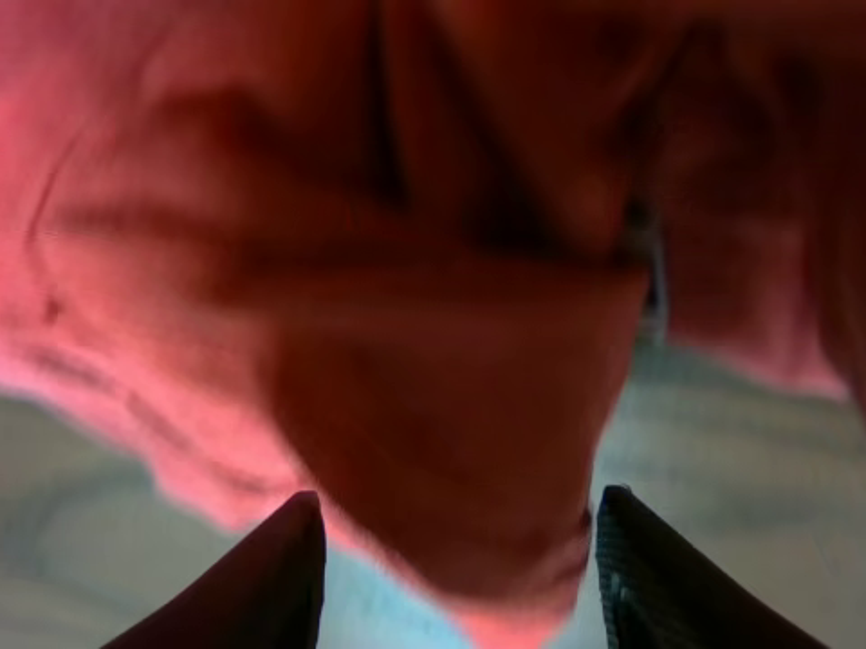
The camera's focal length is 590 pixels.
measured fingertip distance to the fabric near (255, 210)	0.067 m.
